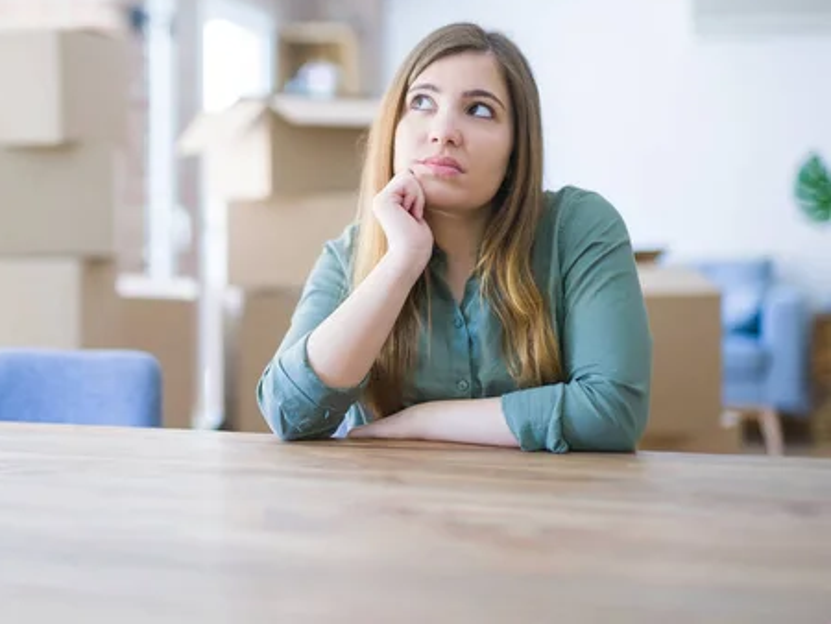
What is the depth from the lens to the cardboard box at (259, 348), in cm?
305.5
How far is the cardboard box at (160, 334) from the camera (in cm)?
330.5
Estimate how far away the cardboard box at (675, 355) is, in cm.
250.6
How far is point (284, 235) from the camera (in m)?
3.029
